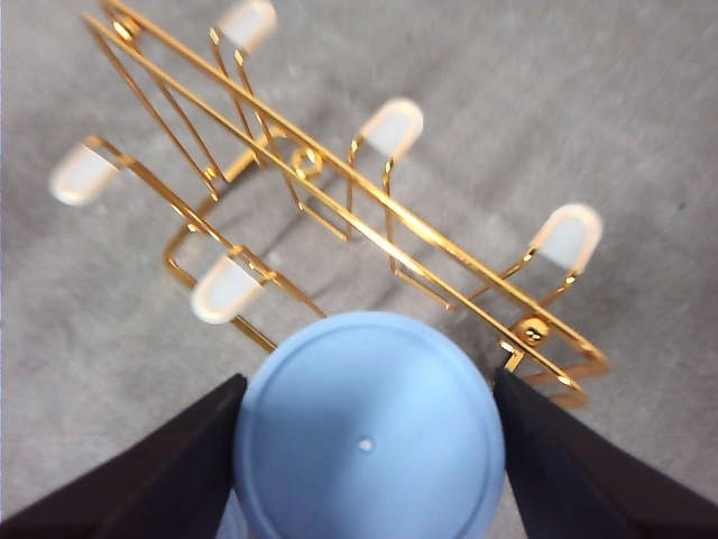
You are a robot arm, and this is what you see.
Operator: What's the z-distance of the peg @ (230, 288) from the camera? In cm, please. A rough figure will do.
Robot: Roughly 19 centimeters.
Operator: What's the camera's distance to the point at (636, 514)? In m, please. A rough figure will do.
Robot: It's about 0.07 meters away.
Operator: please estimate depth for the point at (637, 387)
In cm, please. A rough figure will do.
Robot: About 31 centimeters.
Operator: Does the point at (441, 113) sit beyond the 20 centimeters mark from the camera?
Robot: Yes.
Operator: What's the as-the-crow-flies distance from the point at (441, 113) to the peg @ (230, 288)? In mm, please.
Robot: approx 233 millimeters
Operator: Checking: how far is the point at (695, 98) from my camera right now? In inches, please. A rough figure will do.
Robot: It's 14 inches away.
